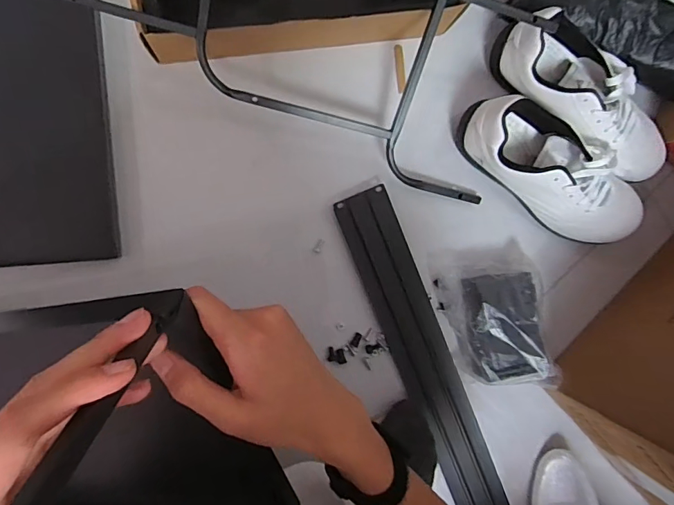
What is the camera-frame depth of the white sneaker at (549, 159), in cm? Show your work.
Edge pixels: (472, 104), (626, 236)
Physical size across the line of sight ≈ 25.0 cm
Size in pixels = √((626 - 472)² + (236 - 104)²) = 203 px
Focal length ≈ 460 px
Distance = focal length × physical size / size in pixels = 460 × 25.0 / 203 = 56.7 cm
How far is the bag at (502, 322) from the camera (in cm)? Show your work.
Edge pixels: (478, 248), (507, 385)
Physical size across the line of sight ≈ 17.5 cm
Size in pixels = √((507 - 478)² + (385 - 248)²) = 140 px
Distance = focal length × physical size / size in pixels = 460 × 17.5 / 140 = 57.5 cm
